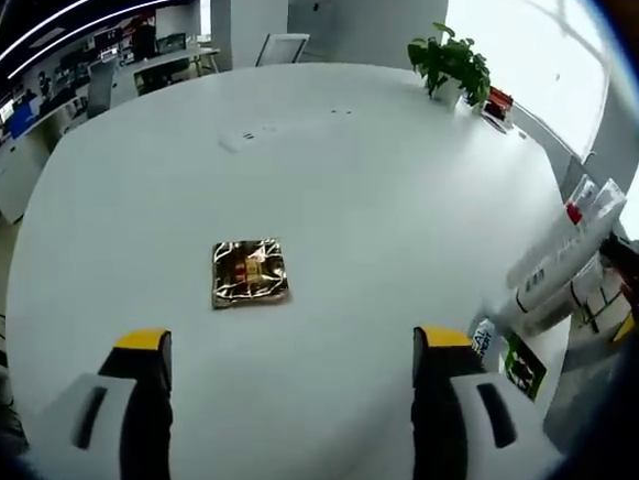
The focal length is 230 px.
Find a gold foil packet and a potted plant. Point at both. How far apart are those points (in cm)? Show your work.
Gold foil packet: at (249, 268), depth ≈ 19.6 cm
Potted plant: at (454, 72), depth ≈ 52.6 cm
Gap across the image ≈ 84.1 cm
Depth gap = 52.6 − 19.6 = 33.0 cm
Total distance = √(gap across the image² + depth gap²) = √(84.1² + 33.0²) = 90.3 cm
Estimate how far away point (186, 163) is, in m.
0.302
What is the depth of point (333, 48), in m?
2.324
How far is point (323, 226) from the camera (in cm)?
23.2
